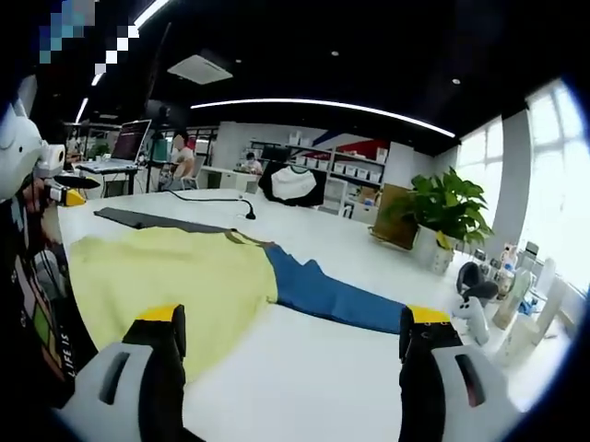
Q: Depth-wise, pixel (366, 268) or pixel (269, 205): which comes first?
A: pixel (366, 268)
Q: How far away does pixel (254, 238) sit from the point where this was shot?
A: 0.513 m
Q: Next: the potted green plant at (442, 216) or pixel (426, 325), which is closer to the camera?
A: pixel (426, 325)
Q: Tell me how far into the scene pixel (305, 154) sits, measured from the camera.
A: 5.424 m
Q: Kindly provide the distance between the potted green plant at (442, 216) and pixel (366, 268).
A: 0.327 m
